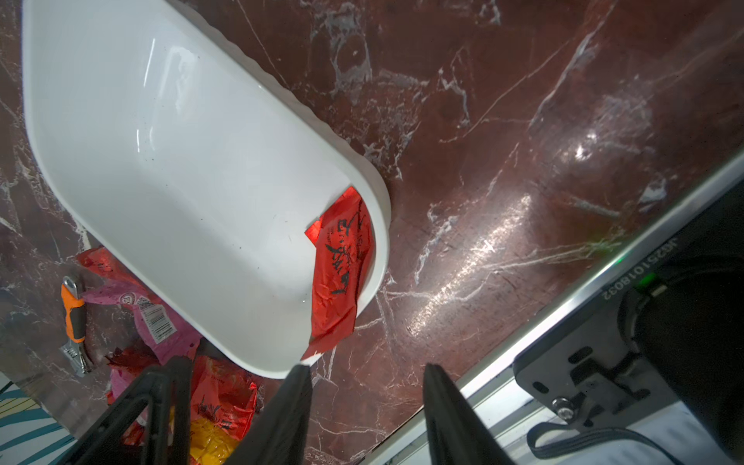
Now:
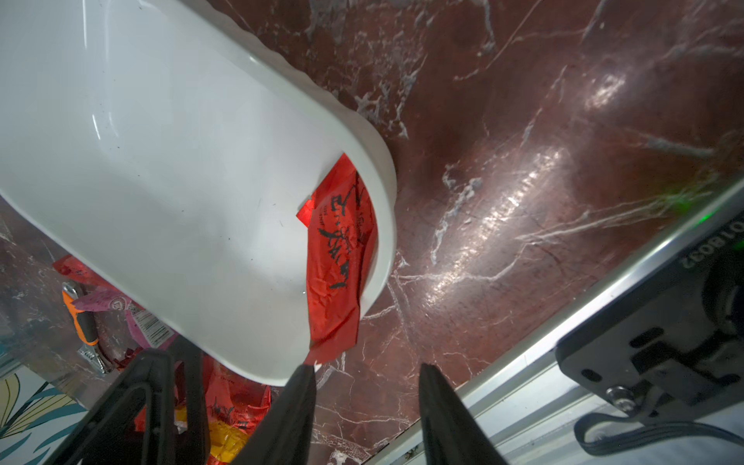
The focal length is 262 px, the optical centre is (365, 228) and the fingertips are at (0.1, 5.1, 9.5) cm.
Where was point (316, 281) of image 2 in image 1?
[321, 286]
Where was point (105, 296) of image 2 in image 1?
[115, 290]
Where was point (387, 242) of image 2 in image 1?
[381, 260]
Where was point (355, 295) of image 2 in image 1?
[354, 298]
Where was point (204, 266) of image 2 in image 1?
[216, 270]
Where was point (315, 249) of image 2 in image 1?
[321, 260]
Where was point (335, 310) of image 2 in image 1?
[335, 310]
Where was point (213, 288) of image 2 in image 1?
[223, 290]
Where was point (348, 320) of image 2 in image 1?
[346, 317]
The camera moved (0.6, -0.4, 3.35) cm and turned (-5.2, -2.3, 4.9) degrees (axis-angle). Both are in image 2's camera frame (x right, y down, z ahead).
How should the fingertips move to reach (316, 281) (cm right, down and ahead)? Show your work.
Same point in image 1: (321, 286)
Lens distortion: small
With the camera's turn undone = (321, 286) rotated by (5.2, 2.3, -4.9) degrees = (336, 264)
Shift in x = 336 − 316 = 20 px
Pixels from centre = 336 − 365 = -29 px
Depth = (focal length × move right − pixels from centre × move ahead) ÷ shift = (262 × 0.6 − (-29) × 3.35) ÷ 20 = (157.2 − (-97.15)) ÷ 20 = 254.35 ÷ 20 = 12.7 cm
Right of the camera ≈ -2.4 cm
Down from the camera ≈ 2.4 cm
From the fingertips = (right, down, depth) − fingertips = (-2.4, 2.4, 12.7) − (0.1, 5.1, 9.5) = (-2.5, -2.7, 3.2) cm
Is that point where the fingertips would close? no
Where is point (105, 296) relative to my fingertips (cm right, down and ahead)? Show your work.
Same point in image 1: (115, 290)
Lens distortion: small
With the camera's turn undone = (115, 290) rotated by (5.2, 2.3, -4.9) degrees = (144, 283)
Shift in x = 144 − 105 = 39 px
Pixels from centre = 144 − 365 = -221 px
Depth = (focal length × move right − pixels from centre × move ahead) ÷ shift = (262 × 0.6 − (-221) × 3.35) ÷ 39 = (157.2 − (-740.35)) ÷ 39 = 897.55 ÷ 39 = 23.0 cm
Right of the camera ≈ -22.9 cm
Down from the camera ≈ 5.6 cm
From the fingertips = (right, down, depth) − fingertips = (-22.9, 5.6, 23.0) − (0.1, 5.1, 9.5) = (-23.0, 0.5, 13.5) cm
Is that point where the fingertips would close? no
